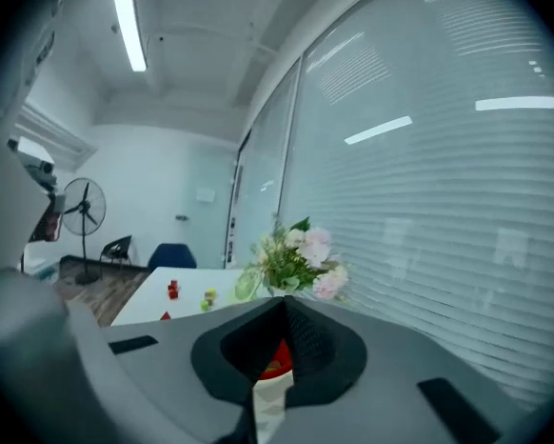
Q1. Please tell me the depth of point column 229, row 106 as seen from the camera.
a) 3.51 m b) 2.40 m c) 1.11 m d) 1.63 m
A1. b)

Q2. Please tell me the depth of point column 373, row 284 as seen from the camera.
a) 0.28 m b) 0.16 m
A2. a)

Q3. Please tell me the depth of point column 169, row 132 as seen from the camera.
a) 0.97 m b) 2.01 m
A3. b)

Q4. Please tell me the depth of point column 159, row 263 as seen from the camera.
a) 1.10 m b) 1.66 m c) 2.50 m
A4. a)

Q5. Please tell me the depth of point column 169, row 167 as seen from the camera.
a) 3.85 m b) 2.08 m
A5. b)

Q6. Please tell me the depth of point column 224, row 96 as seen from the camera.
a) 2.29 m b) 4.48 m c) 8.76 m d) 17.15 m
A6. a)

